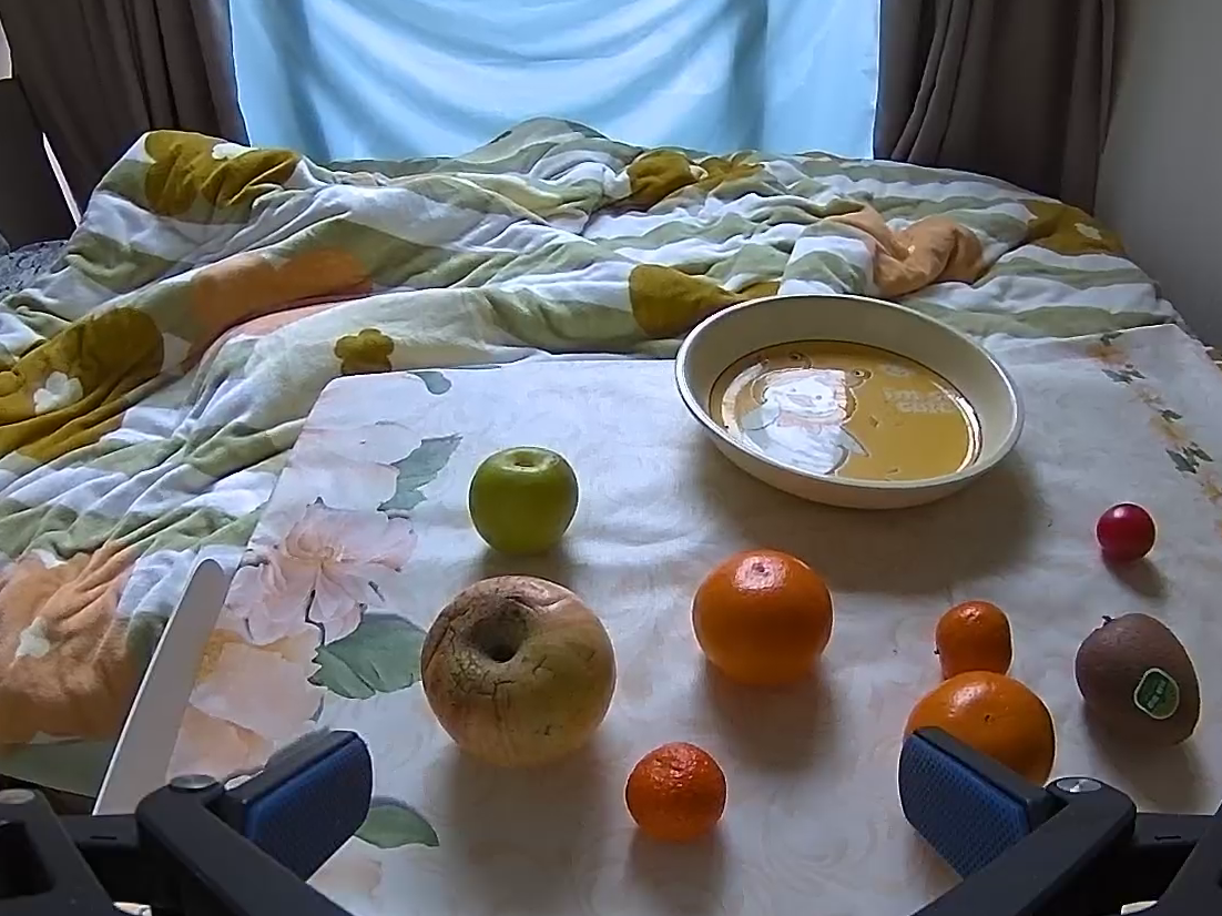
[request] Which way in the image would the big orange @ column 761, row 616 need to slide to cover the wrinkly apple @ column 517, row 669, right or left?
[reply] left
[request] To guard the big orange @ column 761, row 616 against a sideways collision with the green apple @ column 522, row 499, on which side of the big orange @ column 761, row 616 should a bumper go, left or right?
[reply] left
